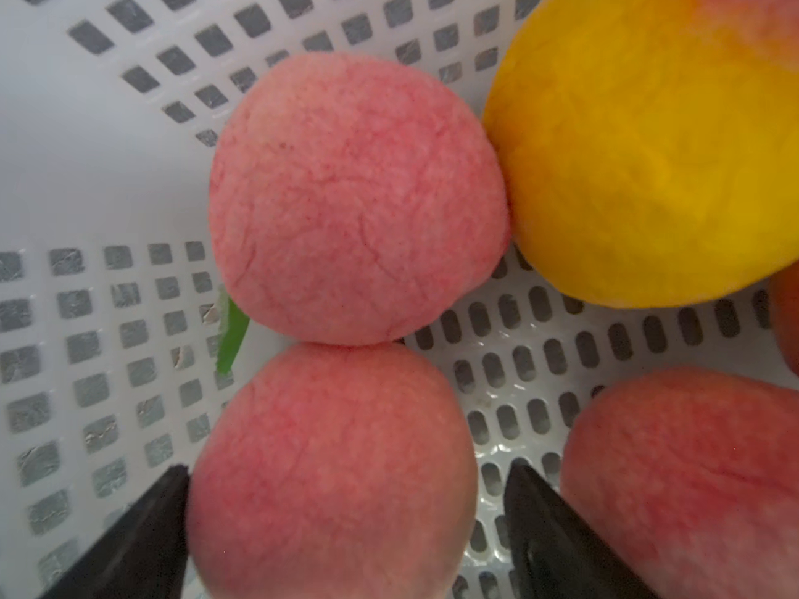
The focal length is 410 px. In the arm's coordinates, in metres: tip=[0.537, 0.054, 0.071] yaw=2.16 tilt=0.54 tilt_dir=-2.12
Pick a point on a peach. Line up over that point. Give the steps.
Peach: at (337, 489)
Spot straight below the gripper: (348, 493)
Offset right in the image ≈ 0.002 m
Offset up in the image ≈ 0.010 m
Image right, in the arm's axes = (cos(yaw), sin(yaw)) = (cos(2.16), sin(2.16)) = (-0.556, 0.831)
Image up, in the arm's axes = (-sin(yaw), cos(yaw)) = (-0.831, -0.556)
Move = offset right * image right + offset up * image up = 0.002 * (-0.556, 0.831) + 0.010 * (-0.831, -0.556) = (-0.009, -0.004) m
Goal = tip + move = (0.537, 0.054) + (-0.009, -0.004) = (0.528, 0.050) m
Length of the move = sqrt((-0.009)^2 + (-0.004)^2) = 0.010 m
Lined up before moving (within 0.02 m)? 0.010 < 0.02, so yes
